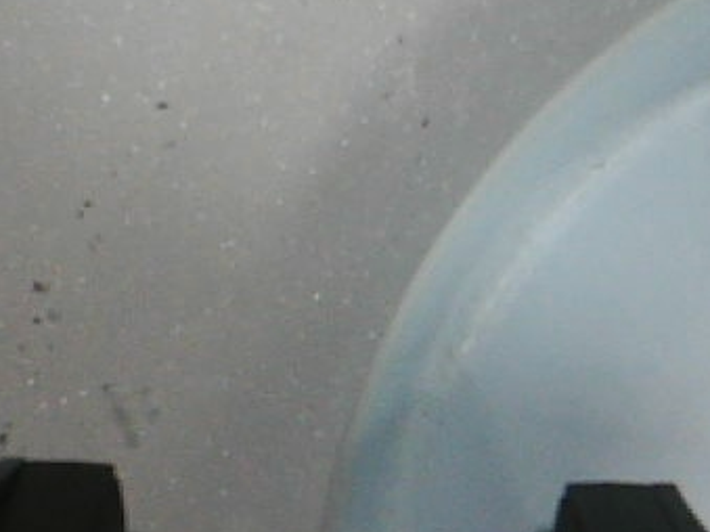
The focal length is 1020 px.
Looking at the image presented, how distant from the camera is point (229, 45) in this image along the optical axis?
13.9 cm

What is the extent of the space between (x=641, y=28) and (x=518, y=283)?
0.04 metres

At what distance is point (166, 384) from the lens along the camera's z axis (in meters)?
0.14

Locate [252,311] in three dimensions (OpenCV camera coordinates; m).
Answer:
(-0.014, 0.006, 0.138)

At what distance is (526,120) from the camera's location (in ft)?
0.46

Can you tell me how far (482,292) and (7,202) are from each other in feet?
0.21

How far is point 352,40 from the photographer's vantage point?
140mm

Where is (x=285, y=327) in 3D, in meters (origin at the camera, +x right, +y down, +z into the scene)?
(-0.009, 0.008, 0.138)

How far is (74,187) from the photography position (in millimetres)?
138

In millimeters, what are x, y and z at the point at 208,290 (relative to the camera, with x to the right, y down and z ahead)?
(-20, 3, 138)

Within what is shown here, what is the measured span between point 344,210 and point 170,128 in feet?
0.08

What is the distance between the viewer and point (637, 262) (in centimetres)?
13.7

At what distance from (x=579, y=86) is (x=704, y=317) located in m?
0.04

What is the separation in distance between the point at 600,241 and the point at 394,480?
0.04 meters

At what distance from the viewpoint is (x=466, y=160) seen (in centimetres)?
14.0

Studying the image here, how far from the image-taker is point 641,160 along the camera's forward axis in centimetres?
13.8

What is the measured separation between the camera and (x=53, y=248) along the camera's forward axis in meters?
0.14

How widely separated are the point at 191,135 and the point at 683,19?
6.6 centimetres
